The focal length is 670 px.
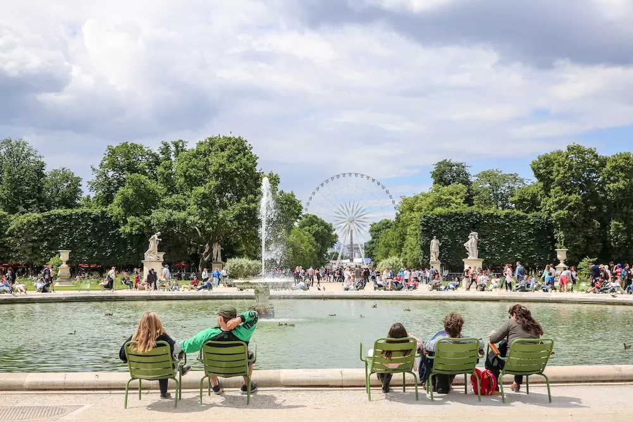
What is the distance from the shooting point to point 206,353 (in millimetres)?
6609

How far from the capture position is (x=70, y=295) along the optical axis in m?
22.9

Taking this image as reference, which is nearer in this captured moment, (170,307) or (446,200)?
(170,307)

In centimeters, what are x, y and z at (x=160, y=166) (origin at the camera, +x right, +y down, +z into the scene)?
(-1039, -295, 4484)

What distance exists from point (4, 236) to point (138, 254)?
918 centimetres

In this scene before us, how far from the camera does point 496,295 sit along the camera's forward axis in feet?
77.9

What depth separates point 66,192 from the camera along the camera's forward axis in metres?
58.8

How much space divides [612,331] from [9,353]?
1158cm

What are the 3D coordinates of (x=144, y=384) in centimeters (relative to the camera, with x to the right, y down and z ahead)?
(-184, 187, 722)

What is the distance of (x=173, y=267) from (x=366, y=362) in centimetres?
4133

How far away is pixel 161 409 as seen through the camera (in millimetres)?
6363

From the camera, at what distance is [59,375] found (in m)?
7.19

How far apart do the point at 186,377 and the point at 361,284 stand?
23886mm

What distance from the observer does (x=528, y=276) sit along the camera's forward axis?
95.2ft

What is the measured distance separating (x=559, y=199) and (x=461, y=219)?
20.5 ft

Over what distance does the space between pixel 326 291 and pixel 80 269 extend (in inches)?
954

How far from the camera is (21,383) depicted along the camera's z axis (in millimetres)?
6969

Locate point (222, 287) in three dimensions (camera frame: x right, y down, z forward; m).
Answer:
(-4.54, 3.70, 32.53)

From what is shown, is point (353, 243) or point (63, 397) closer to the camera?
point (63, 397)

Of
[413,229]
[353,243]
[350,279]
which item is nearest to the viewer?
[350,279]

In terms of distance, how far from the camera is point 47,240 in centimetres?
4338

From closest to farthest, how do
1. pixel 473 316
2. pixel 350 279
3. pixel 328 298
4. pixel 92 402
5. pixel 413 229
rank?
1. pixel 92 402
2. pixel 473 316
3. pixel 328 298
4. pixel 350 279
5. pixel 413 229

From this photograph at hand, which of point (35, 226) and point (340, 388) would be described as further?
point (35, 226)
